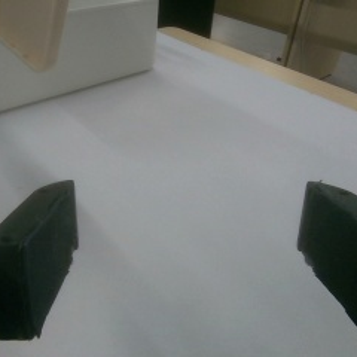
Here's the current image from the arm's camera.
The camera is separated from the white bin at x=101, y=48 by 15 inches.
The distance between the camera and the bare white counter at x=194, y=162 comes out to 12 inches.
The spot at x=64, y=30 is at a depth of 13 inches.
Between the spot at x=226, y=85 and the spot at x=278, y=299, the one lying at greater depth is the spot at x=226, y=85.
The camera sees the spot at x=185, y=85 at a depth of 16 inches.
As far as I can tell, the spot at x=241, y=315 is 7 inches from the camera.
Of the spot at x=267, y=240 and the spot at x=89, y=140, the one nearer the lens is the spot at x=267, y=240.
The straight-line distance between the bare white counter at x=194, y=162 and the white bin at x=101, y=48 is 8 inches.
